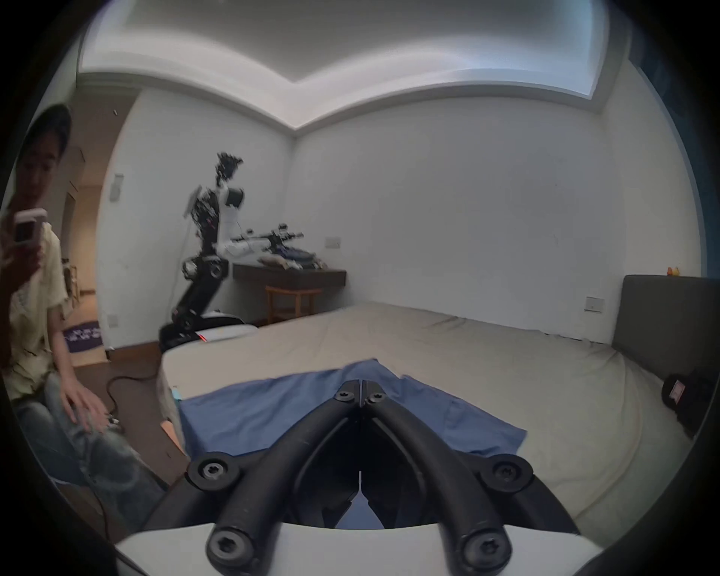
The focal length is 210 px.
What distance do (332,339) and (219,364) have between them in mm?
452

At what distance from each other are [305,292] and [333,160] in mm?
1354

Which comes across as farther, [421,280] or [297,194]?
[297,194]

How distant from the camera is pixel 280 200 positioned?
2.17m

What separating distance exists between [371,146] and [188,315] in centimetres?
192.8

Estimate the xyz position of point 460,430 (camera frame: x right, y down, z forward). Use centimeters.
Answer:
(21.7, 30.7, 36.5)

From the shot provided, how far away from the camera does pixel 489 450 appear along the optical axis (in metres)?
0.28

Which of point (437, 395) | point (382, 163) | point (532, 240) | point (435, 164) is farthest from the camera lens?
point (382, 163)

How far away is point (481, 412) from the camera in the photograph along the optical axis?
419 millimetres

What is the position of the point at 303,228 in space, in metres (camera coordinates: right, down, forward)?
(-0.586, -0.617, 2.089)

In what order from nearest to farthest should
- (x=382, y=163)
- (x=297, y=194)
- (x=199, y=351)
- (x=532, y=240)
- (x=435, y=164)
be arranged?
(x=199, y=351), (x=532, y=240), (x=435, y=164), (x=382, y=163), (x=297, y=194)

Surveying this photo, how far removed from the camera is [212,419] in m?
0.32

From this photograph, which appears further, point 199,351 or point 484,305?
point 484,305

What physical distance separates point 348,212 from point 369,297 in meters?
0.77

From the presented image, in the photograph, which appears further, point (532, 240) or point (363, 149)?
point (363, 149)

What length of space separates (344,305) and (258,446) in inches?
63.29

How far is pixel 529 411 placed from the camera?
39.0 cm

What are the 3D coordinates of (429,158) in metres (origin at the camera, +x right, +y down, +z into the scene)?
(0.534, -1.015, 1.402)

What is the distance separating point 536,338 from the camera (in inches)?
38.73

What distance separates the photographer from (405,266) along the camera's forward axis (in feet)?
5.21

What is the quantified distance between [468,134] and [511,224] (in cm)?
77.4

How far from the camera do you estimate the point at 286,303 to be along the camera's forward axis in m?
1.54

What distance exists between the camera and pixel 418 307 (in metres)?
1.55
